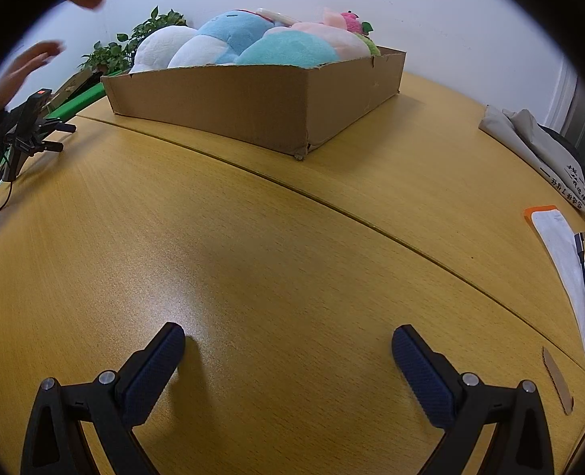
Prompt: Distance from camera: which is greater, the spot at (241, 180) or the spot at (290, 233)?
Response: The spot at (241, 180)

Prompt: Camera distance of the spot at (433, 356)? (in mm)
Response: About 74 mm

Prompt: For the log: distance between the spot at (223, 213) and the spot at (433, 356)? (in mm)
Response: About 148 mm

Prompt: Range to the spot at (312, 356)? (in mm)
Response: About 105 mm

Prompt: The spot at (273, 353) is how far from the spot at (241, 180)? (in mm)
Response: About 133 mm

